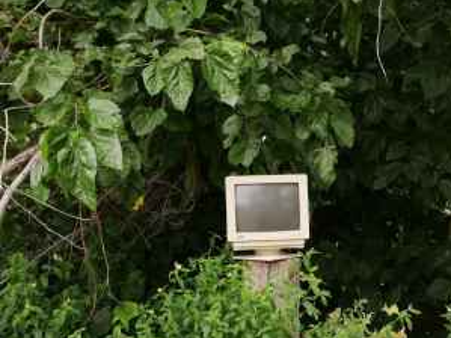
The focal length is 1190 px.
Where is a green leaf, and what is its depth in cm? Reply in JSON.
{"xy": [79, 169], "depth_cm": 407.8}
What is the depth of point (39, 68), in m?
4.482
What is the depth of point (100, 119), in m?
4.212
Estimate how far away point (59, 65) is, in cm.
449.6
